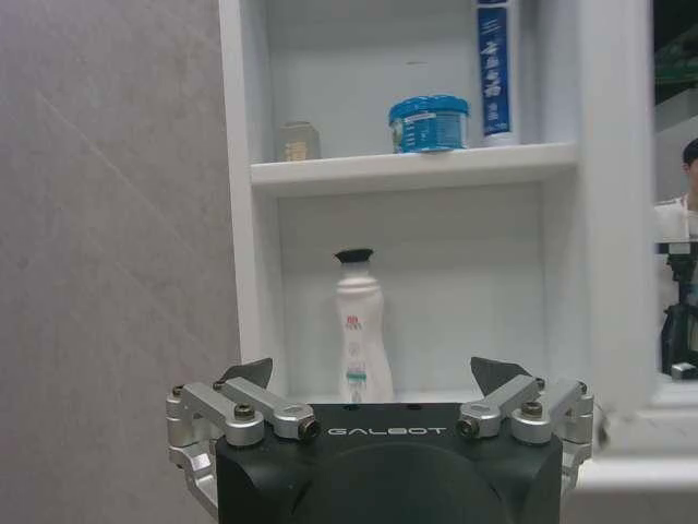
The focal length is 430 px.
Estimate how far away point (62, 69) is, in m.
0.476
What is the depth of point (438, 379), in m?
0.446
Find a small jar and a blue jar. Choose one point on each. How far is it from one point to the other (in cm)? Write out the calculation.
Small jar: pixel (297, 141), depth ~ 38.3 cm
Blue jar: pixel (431, 122), depth ~ 34.0 cm
Offset across the image ~ 11.2 cm
Depth offset = 38.3 - 34.0 = 4.3 cm
Distance = sqrt(offset across the image**2 + depth offset**2) = sqrt(11.2**2 + 4.3**2) = 12.0 cm
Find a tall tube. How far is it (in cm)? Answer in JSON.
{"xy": [493, 66], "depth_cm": 39.3}
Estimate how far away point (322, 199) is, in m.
0.448
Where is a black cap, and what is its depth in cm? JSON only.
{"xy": [354, 255], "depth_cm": 37.5}
